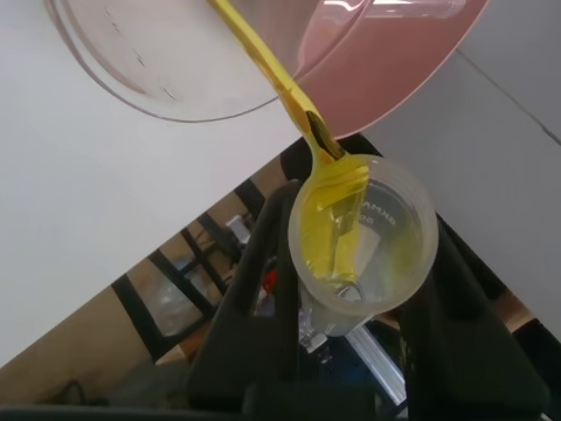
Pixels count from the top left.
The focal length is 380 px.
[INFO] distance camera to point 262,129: 0.33 meters.
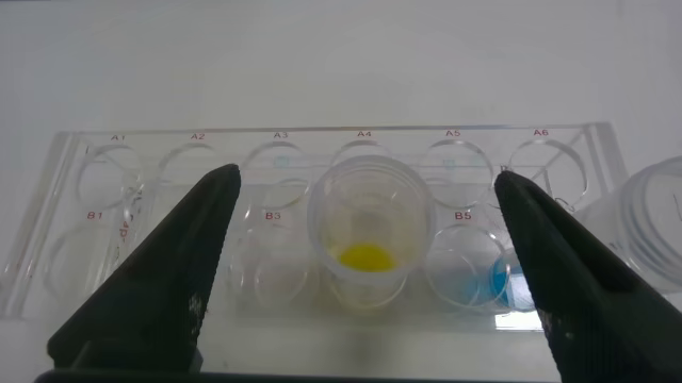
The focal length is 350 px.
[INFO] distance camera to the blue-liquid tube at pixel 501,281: 0.16 meters.
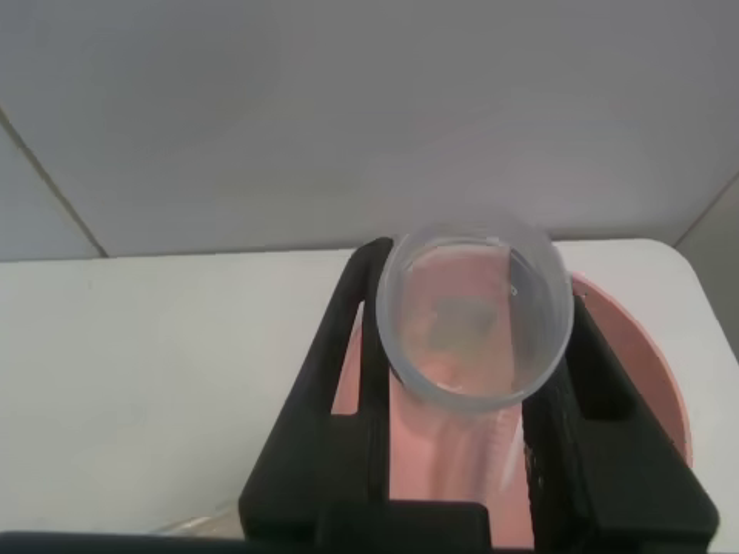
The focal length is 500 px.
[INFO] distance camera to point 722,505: 0.24 meters.
